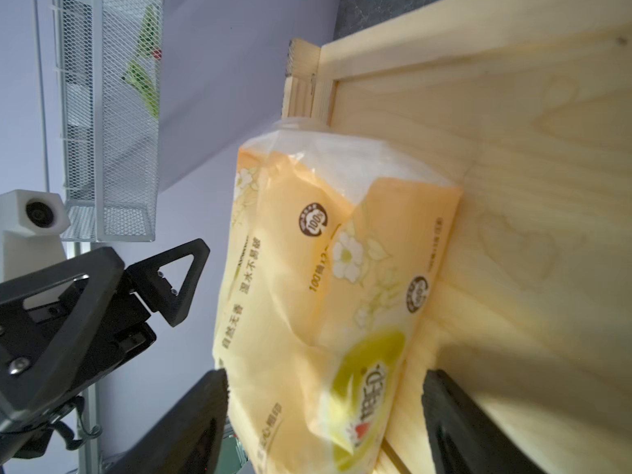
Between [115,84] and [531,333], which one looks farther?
[115,84]

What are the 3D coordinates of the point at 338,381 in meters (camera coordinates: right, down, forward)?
(0.006, 0.037, 0.076)

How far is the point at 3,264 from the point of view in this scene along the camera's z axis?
0.180 m

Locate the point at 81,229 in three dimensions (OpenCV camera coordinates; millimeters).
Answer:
(-365, -10, 434)

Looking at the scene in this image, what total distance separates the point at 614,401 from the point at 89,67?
0.522 metres

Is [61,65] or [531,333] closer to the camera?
[531,333]

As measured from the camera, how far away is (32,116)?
15.02 inches

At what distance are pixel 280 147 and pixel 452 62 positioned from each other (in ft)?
0.205

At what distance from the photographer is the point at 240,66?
0.482m

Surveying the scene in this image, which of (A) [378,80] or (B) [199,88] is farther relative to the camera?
(B) [199,88]

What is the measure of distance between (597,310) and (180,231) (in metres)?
0.569

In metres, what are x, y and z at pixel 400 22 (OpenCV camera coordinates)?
(0.033, -0.079, 0.107)

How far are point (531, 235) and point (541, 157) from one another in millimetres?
19

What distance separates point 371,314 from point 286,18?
0.567 m

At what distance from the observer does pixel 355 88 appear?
0.440 ft

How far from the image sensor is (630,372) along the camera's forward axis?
0.058 metres

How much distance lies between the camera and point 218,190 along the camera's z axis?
53.7 cm

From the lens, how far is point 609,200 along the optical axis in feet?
0.192

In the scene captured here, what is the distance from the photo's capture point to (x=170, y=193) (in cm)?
50.0

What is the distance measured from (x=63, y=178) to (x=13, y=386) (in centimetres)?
37.7

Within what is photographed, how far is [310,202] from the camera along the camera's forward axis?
8.0 cm

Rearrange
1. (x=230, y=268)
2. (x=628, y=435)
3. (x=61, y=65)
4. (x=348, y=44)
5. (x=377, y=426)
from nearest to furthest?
(x=628, y=435)
(x=377, y=426)
(x=230, y=268)
(x=348, y=44)
(x=61, y=65)

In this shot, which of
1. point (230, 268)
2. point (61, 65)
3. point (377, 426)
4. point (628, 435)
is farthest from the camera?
point (61, 65)
